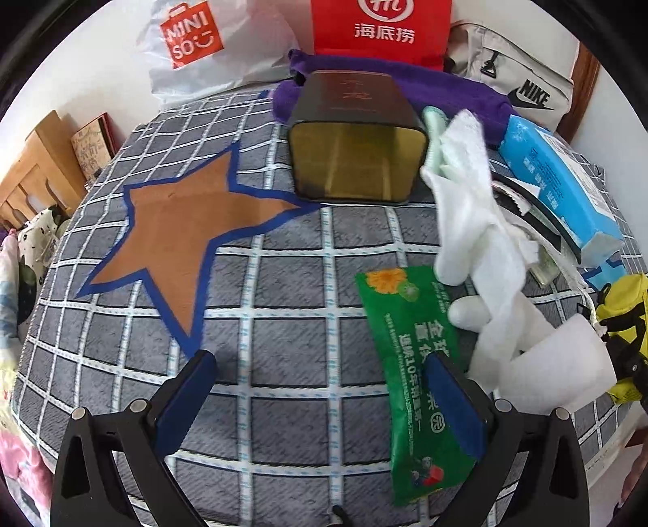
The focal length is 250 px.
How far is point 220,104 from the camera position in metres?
0.26

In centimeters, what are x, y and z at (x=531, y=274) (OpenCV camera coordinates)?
(15.4, -0.5, 13.3)

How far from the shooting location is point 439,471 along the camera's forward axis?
0.270ft

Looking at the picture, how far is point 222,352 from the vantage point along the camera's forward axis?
11.6cm

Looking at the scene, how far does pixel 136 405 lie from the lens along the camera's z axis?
6.0 cm

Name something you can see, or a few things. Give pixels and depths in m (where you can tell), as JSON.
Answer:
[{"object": "dark tin box", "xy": [356, 146], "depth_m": 0.123}, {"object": "wooden shelf", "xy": [37, 166]}, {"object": "white foam block", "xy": [562, 373]}, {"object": "green packet", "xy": [417, 364], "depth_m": 0.106}]

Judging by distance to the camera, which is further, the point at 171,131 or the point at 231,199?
the point at 171,131

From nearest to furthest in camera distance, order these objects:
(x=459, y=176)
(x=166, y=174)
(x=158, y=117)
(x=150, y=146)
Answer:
(x=459, y=176), (x=166, y=174), (x=150, y=146), (x=158, y=117)

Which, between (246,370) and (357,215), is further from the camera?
(357,215)

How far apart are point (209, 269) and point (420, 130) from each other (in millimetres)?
144

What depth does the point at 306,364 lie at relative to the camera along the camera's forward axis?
0.11 metres

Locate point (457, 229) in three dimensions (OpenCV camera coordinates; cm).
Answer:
(5.8, -2.2, 9.3)

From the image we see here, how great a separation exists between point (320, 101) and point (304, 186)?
5.8cm

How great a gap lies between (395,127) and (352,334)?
110 mm

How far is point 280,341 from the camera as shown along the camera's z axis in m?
0.12

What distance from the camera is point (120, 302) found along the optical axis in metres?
0.13

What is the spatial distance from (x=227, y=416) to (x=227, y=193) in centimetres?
14.9

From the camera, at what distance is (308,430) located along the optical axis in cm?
10.0
